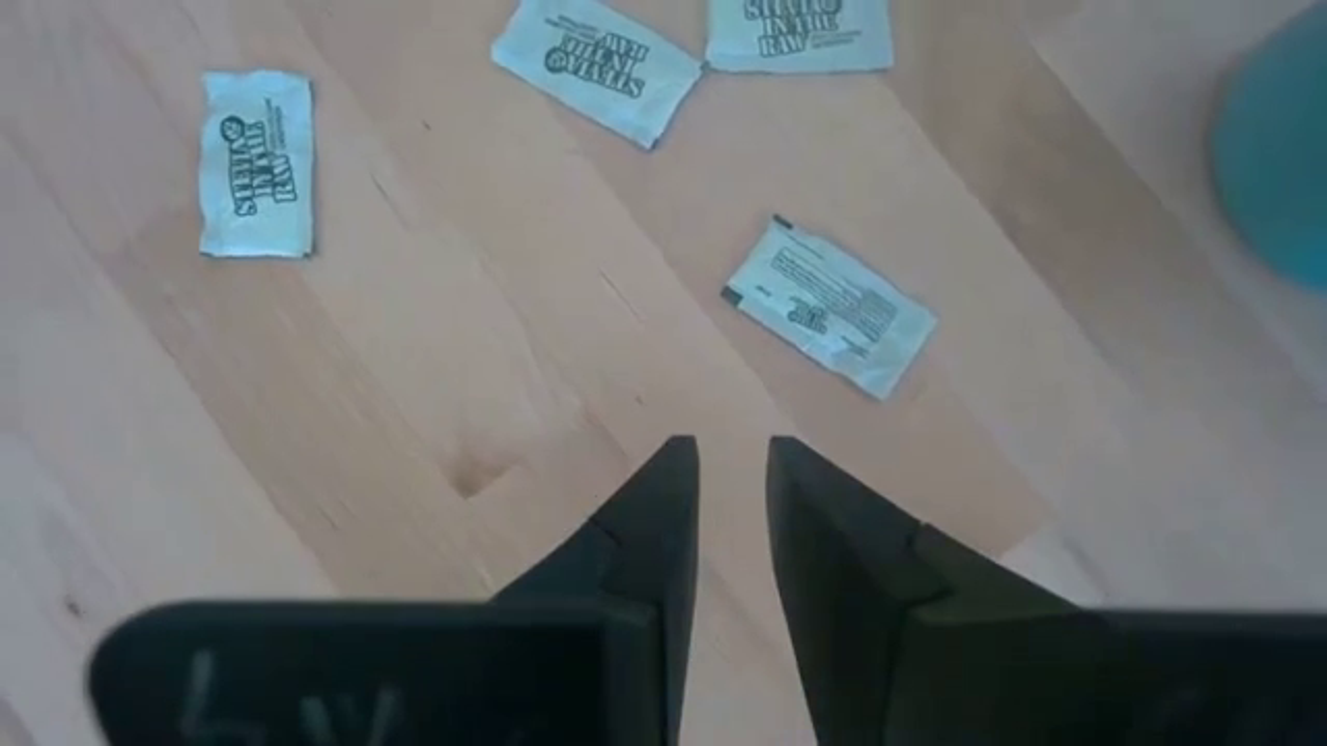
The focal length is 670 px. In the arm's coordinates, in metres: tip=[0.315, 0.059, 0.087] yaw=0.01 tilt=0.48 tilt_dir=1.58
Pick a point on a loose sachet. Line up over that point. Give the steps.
Loose sachet: at (832, 305)
Where the gripper would land: (699, 472)
Offset right in the image: about 0.043 m
Offset up in the image: about 0.052 m
Image right, in the arm's axes = (cos(yaw), sin(yaw)) = (cos(0.01), sin(0.01)) = (1.000, 0.010)
Image up, in the arm's axes = (-sin(yaw), cos(yaw)) = (-0.010, 1.000)
Move = offset right * image right + offset up * image up = 0.043 * (1.000, 0.010) + 0.052 * (-0.010, 1.000) = (0.042, 0.052) m
Target = tip + move = (0.315, 0.059) + (0.042, 0.052) = (0.357, 0.111) m
Distance to move = sqrt(0.042^2 + 0.052^2) = 0.067 m
Lined up before the move (within 0.02 m)? 0.067 >= 0.02, so no
